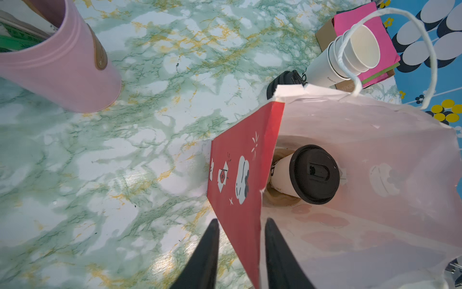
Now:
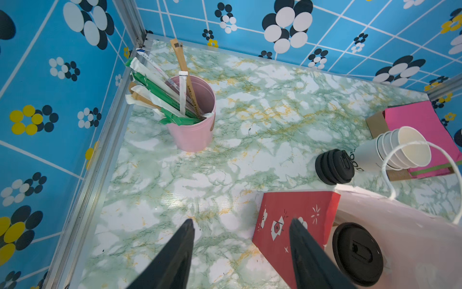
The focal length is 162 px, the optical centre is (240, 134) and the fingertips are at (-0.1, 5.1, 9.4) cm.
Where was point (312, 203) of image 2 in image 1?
[251, 132]
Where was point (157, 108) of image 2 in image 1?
out of view
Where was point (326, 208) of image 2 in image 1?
[264, 130]
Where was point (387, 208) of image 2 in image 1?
[346, 115]
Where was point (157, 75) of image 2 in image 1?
out of view
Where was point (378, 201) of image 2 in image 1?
[337, 104]
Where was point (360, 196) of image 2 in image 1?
[315, 103]
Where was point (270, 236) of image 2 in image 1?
[217, 187]
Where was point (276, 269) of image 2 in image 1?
[222, 225]
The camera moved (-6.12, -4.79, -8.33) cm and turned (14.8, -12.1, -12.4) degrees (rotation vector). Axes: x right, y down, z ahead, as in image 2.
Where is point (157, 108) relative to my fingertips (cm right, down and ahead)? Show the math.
Same point in image 1: out of view, so can't triangulate
Estimated depth ≈ 22.4 cm
Right of the camera ≈ -11.5 cm
Down from the camera ≈ -3.3 cm
Offset = (right, down, depth) - fingertips = (-11.5, -3.3, 22.4) - (-0.1, 5.1, 9.4) = (-11.4, -8.4, 13.0) cm
Between the fingers? no
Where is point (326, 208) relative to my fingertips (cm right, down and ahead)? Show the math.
Same point in image 1: (264, 130)
Lens distortion: small
Without the rotation = (264, 130) rotated by (-14.8, 12.1, 12.4) degrees = (298, 183)
Shift in x = 298 - 326 = -28 px
Pixels from centre = 298 - 240 = 58 px
Depth = (focal length · move right - pixels from centre · move ahead) / shift = (162 · (-6.12) - 58 · (-8.33)) / (-28) = (-991.44 - (-483.14)) / (-28) = -508.3 / (-28) = 18.2 cm
Right of the camera ≈ 9.6 cm
Down from the camera ≈ 7.8 cm
Offset = (right, down, depth) - fingertips = (9.6, 7.8, 18.2) - (-0.1, 5.1, 9.4) = (9.7, 2.7, 8.8) cm
Between the fingers? no
